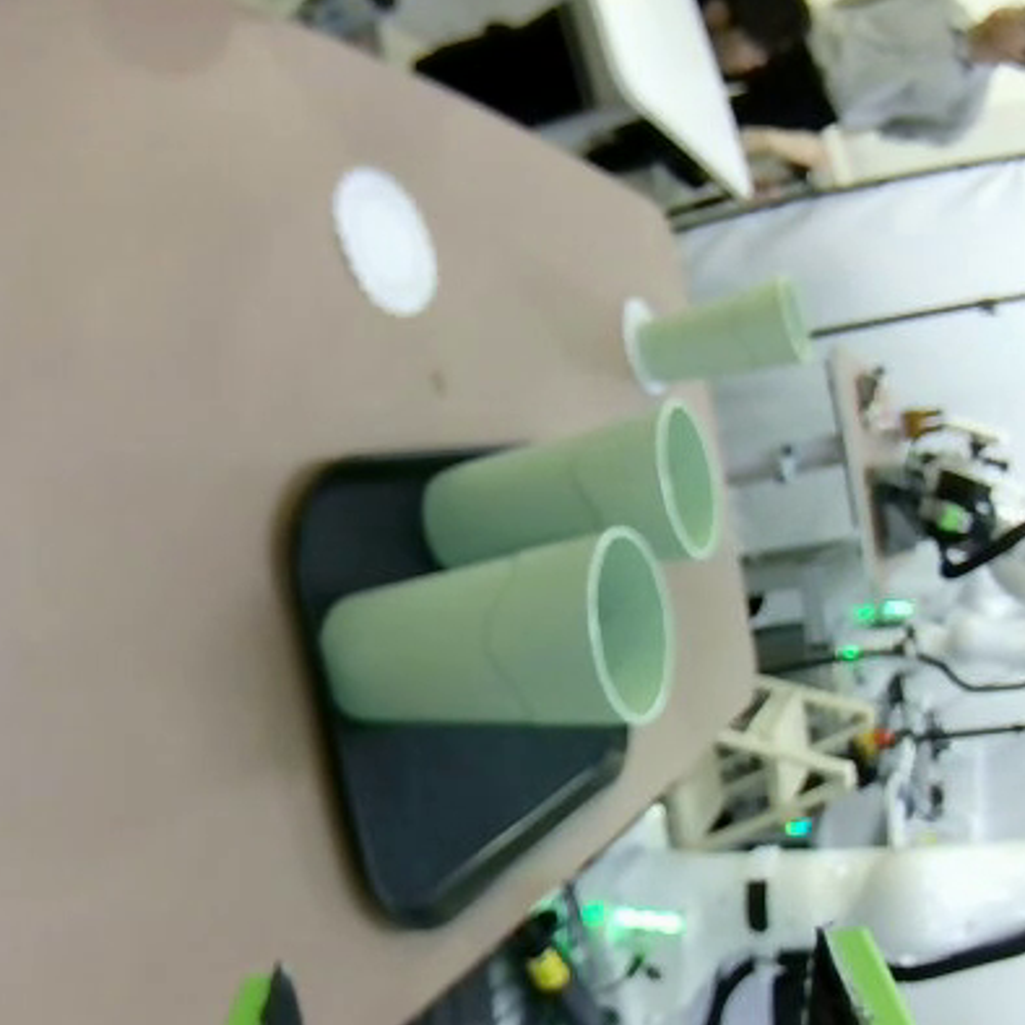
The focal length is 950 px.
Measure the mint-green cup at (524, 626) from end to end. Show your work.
Physical span ≈ 17.2 cm
Edge pixels: (323, 626), (672, 626)
Span in the image = 672 − 323 = 349 px
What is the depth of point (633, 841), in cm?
110.2
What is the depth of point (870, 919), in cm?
87.2
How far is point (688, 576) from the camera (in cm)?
94.2
